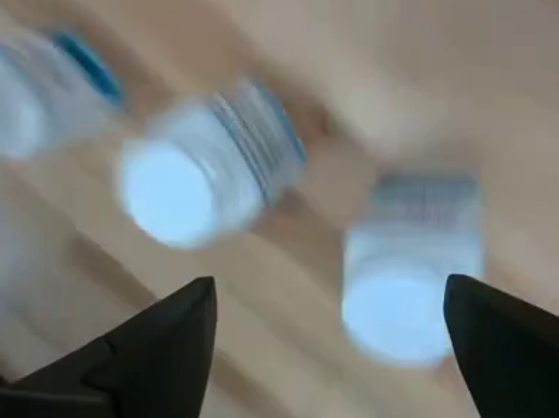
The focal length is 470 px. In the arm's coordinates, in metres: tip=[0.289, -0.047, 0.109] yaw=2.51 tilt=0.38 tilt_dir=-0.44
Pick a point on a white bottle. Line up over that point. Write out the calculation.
White bottle: at (416, 239)
Going straight down, the gripper lands at: (408, 159)
Gap right in the image ≈ 0.013 m
Gap up in the image ≈ -0.009 m
Image right, in the arm's axes = (cos(yaw), sin(yaw)) = (cos(2.51), sin(2.51)) = (-0.807, 0.590)
Image up, in the arm's axes = (-sin(yaw), cos(yaw)) = (-0.590, -0.807)
Move = gap right × image right + gap up × image up = 0.013 × (-0.807, 0.590) + (-0.009) × (-0.590, -0.807) = (-0.005, 0.015) m
Target = tip + move = (0.289, -0.047) + (-0.005, 0.015) = (0.284, -0.032) m
Length of the move = √((-0.005)² + 0.015²) = 0.016 m
Lined up before the move (within 0.02 m)? 0.016 < 0.02, so yes
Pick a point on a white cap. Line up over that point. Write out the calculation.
White cap: at (393, 296)
Going straight down, the gripper lands at: (408, 159)
Gap right in the image ≈ 0.009 m, ignoring height (the point only appears left of the landing spot because of the viewpoint)
Gap up in the image ≈ -0.023 m
Image right, in the arm's axes = (cos(yaw), sin(yaw)) = (cos(2.51), sin(2.51)) = (-0.807, 0.590)
Image up, in the arm's axes = (-sin(yaw), cos(yaw)) = (-0.590, -0.807)
Move = gap right × image right + gap up × image up = 0.009 × (-0.807, 0.590) + (-0.023) × (-0.590, -0.807) = (0.006, 0.024) m
Target = tip + move = (0.289, -0.047) + (0.006, 0.024) = (0.295, -0.023) m
Length of the move = √(0.006² + 0.024²) = 0.025 m
Lined up before the move (within 0.02 m)? 0.025 ≥ 0.02, so no
